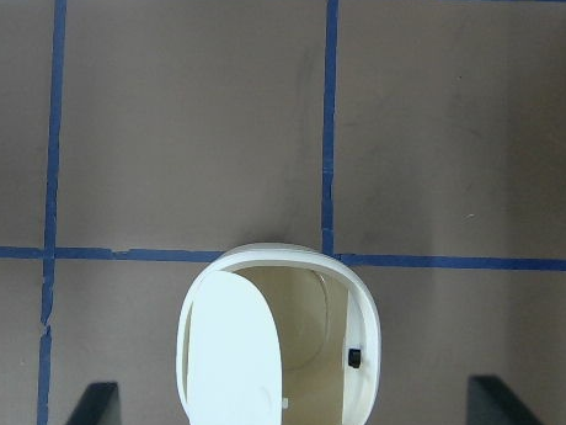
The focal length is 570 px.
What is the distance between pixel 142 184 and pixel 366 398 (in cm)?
25.6

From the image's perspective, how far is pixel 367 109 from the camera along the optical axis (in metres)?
0.50

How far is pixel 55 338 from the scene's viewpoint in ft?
1.62

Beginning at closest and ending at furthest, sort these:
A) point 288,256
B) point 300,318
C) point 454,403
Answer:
1. point 288,256
2. point 300,318
3. point 454,403

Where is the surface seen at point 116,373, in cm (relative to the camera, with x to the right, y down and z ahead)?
(-14.6, 14.1, 49.8)

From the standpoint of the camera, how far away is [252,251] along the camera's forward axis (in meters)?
0.41

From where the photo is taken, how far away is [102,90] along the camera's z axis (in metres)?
0.49

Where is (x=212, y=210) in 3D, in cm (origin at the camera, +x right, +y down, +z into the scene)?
(-6.2, -0.2, 49.8)

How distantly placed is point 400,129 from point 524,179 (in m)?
0.12

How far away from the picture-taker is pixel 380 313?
508 mm

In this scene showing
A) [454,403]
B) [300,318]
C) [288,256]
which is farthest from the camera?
[454,403]

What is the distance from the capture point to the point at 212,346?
0.37 metres

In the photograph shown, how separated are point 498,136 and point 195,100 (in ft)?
0.88

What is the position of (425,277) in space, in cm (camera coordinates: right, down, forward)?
(12.4, 5.7, 50.9)

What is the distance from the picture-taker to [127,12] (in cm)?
48.7

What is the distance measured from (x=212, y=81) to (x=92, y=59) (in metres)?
0.11

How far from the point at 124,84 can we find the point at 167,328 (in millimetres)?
217

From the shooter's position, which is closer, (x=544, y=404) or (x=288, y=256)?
(x=288, y=256)

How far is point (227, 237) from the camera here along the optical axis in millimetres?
500

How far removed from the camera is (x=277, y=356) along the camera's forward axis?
373 mm

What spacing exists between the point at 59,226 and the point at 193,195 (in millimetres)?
120

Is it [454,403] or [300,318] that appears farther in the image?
[454,403]
